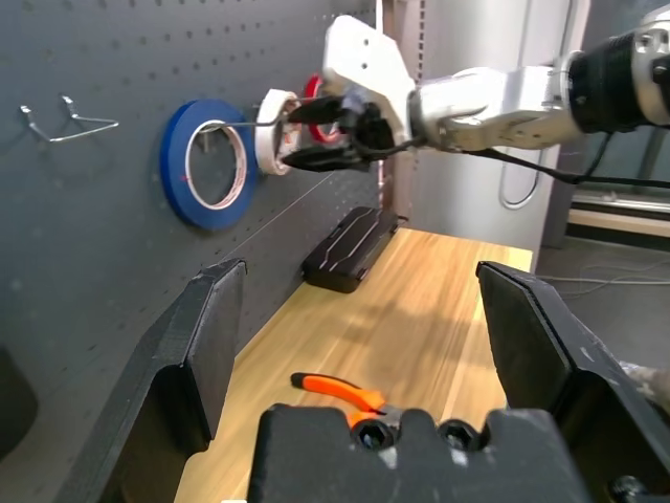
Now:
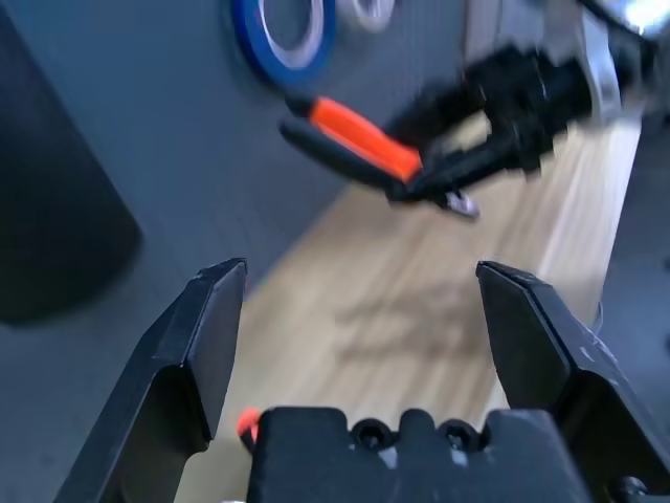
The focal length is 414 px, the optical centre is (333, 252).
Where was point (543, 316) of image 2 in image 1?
on the gripper
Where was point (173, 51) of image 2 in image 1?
[98, 205]
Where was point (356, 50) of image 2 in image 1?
[278, 190]
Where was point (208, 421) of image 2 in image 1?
on the gripper
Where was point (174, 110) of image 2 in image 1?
[94, 255]
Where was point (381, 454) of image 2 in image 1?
on the gripper
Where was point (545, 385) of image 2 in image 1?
on the gripper
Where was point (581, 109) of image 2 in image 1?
moved
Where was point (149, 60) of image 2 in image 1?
[73, 214]
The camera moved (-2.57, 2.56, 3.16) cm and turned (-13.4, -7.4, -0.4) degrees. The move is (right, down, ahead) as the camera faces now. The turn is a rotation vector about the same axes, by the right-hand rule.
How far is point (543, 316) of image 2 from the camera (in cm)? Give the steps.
In image 1: it moves with the camera, so can't triangulate
Depth by eye ≈ 9.1 cm
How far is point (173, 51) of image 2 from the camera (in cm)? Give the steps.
In image 1: (98, 205)
Lens distortion: small
Without the rotation = (98, 205) rotated by (13.4, 7.4, 0.4) degrees = (155, 107)
Disparity in y = 107 - 51 = 56 px
Pixels from centre = 107 - 252 = -145 px
Depth = (focal length · move down - pixels from centre · move ahead) / disparity = (414 · 2.56 - (-145) · 3.16) / 56 = (1059.84 - (-458.2)) / 56 = 1518.04 / 56 = 27.1 cm
